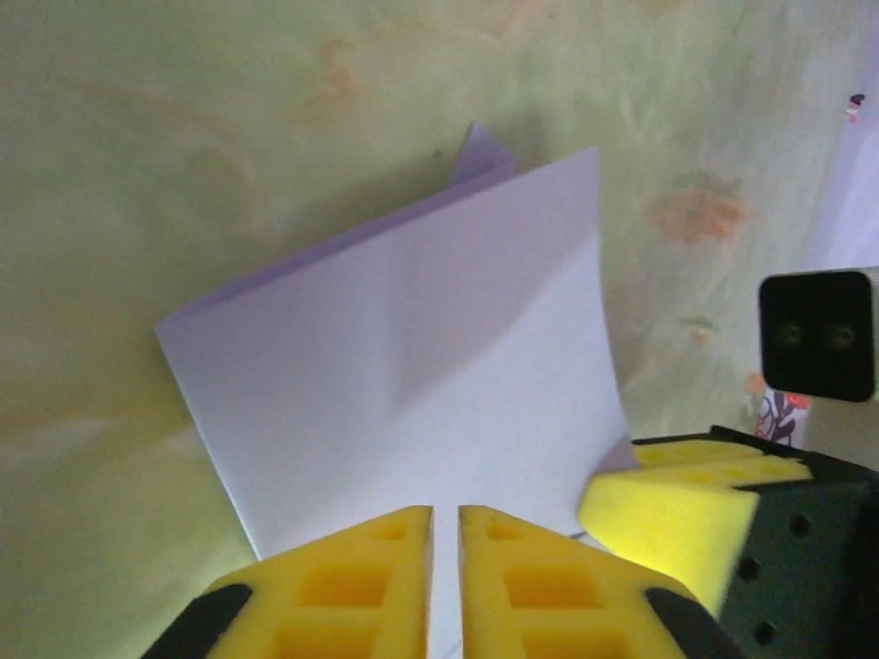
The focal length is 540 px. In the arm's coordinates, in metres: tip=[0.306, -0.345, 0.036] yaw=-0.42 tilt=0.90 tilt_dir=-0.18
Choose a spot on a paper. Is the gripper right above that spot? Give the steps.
Paper: pixel (422, 363)
Going straight down, the gripper lands at: (378, 463)
Gap right in the image ~ 0.013 m
Gap up in the image ~ 0.018 m
Image right, in the arm's axes = (cos(yaw), sin(yaw)) = (cos(-0.42), sin(-0.42)) = (0.913, -0.408)
Image up, in the arm's axes = (-sin(yaw), cos(yaw)) = (0.408, 0.913)
Move = gap right * image right + gap up * image up = 0.013 * (0.913, -0.408) + 0.018 * (0.408, 0.913) = (0.019, 0.011) m
New position = tip + move = (0.306, -0.345) + (0.019, 0.011) = (0.325, -0.334) m
Length of the move = sqrt(0.019**2 + 0.011**2) = 0.022 m
Lined up (within 0.02 m)? 0.022 >= 0.02, so no
